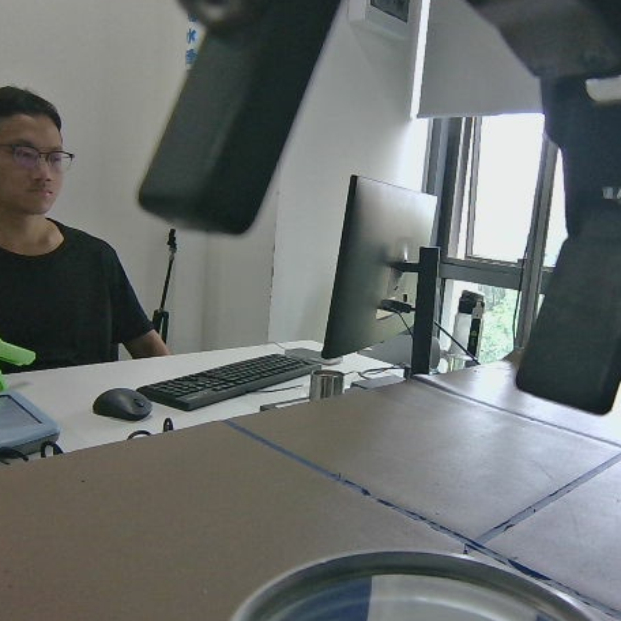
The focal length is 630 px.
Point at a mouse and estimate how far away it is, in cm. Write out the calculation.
Location: (124, 403)
Edges: (93, 404), (150, 404)
Size in the image = 150 - 93 = 57 px
Actual size ≈ 9.5 cm
Distance = focal length · actual size / size in the image = 630 · 9.5 / 57 = 105.0 cm
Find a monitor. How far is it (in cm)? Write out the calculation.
Location: (387, 256)
Edges: (378, 341), (402, 188)
Size in the image = √((402 - 378)² + (341 - 188)²) = 155 px
Actual size ≈ 30.9 cm
Distance = focal length · actual size / size in the image = 630 · 30.9 / 155 = 125.6 cm
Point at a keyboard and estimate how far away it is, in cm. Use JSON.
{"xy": [189, 392], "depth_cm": 121.3}
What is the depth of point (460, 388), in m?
1.116
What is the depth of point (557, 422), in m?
0.975
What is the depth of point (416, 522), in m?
0.612
